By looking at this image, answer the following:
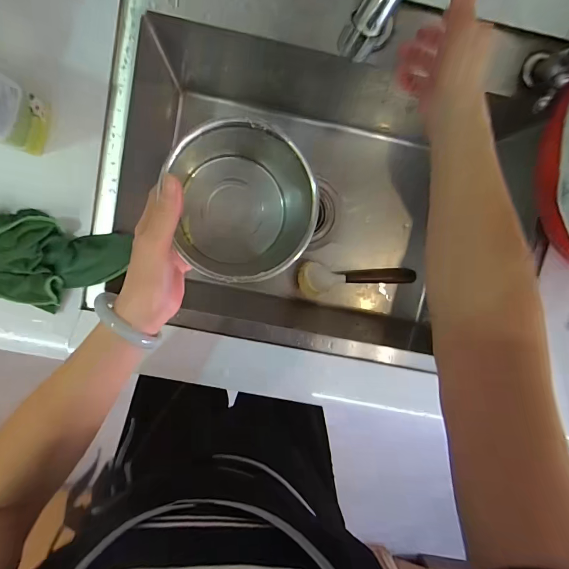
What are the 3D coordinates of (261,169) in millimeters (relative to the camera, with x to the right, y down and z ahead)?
(-27, -129, 399)

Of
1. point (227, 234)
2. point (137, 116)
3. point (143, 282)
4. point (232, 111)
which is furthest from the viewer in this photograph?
point (232, 111)

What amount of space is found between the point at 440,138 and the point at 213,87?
461 millimetres

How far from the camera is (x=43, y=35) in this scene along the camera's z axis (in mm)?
407

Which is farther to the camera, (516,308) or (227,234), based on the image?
(227,234)

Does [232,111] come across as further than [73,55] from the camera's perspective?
Yes

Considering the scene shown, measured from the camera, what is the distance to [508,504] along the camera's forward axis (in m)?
0.233

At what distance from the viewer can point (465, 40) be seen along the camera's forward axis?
13.10 inches

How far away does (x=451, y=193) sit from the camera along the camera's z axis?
0.321m

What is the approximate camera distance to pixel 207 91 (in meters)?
0.639

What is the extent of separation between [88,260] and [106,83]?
219 mm

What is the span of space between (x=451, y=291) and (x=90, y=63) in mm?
477

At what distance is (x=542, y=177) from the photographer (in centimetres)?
46.0

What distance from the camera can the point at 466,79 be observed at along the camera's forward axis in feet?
1.080

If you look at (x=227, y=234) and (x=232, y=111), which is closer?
(x=227, y=234)

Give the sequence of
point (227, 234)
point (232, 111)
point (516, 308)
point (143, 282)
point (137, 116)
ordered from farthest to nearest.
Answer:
point (232, 111)
point (137, 116)
point (227, 234)
point (143, 282)
point (516, 308)

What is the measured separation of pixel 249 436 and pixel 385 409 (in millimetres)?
205

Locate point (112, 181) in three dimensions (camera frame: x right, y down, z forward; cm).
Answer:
(-22.1, -13.1, 43.8)

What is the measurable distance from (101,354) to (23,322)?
36.17 inches

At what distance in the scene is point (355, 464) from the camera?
0.477 meters

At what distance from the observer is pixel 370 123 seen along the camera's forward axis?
0.649 meters

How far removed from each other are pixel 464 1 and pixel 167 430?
0.605 m

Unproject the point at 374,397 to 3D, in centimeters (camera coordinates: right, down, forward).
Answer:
(11.9, 15.1, 48.0)
